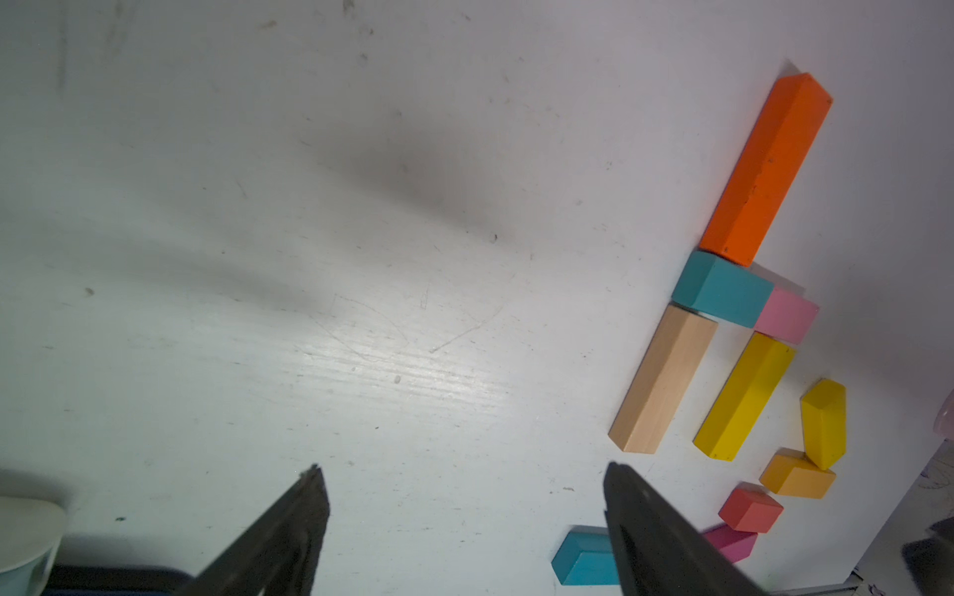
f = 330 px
To fit around the matte yellow block at x=763, y=363, the fingers should spread 0.033m.
To fit around the long orange block at x=793, y=114, the fingers should spread 0.031m.
A ruler laid along the matte yellow block at x=763, y=363 would read about 0.091m.
